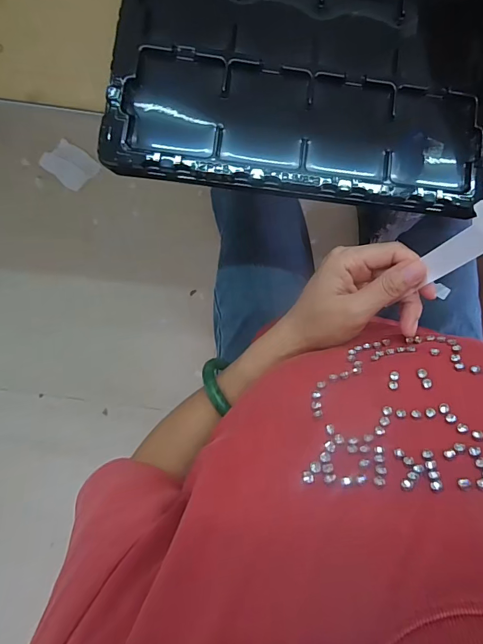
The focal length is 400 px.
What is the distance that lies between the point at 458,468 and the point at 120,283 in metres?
1.073

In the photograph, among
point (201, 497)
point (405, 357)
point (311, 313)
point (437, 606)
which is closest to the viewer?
point (437, 606)

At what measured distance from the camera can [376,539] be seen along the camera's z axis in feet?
0.671

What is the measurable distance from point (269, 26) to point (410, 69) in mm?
145

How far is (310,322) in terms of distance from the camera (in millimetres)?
324

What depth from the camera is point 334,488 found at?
0.763 ft

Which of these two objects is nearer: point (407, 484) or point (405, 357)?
point (407, 484)

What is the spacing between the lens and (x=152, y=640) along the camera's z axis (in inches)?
7.96

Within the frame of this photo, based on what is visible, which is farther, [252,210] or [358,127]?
[252,210]

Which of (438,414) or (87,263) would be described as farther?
(87,263)

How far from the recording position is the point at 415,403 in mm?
269

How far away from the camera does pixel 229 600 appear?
0.678 feet

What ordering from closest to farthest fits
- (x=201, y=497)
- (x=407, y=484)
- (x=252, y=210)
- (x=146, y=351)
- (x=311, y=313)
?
(x=407, y=484) → (x=201, y=497) → (x=311, y=313) → (x=252, y=210) → (x=146, y=351)

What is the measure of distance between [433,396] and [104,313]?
105.8 centimetres

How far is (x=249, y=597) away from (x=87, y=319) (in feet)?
3.568

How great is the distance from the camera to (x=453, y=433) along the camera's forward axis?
9.77 inches

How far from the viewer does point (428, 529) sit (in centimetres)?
20.0

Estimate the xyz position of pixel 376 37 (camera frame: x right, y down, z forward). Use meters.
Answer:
(0.132, -0.280, 0.335)

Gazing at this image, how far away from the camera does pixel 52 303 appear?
3.943 ft

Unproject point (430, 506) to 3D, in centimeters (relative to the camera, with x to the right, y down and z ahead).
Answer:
(9.8, 9.1, 21.0)

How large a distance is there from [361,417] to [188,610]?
0.134m

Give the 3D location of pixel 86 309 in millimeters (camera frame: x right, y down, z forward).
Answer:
(-413, -58, 1197)

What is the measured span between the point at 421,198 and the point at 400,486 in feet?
0.830
